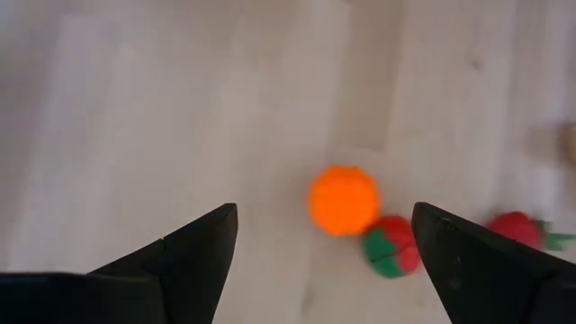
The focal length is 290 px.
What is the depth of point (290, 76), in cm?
23.6
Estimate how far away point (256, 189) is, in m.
0.230
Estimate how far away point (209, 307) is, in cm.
9.0
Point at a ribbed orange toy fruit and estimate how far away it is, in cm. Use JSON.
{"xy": [345, 198], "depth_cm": 19.5}
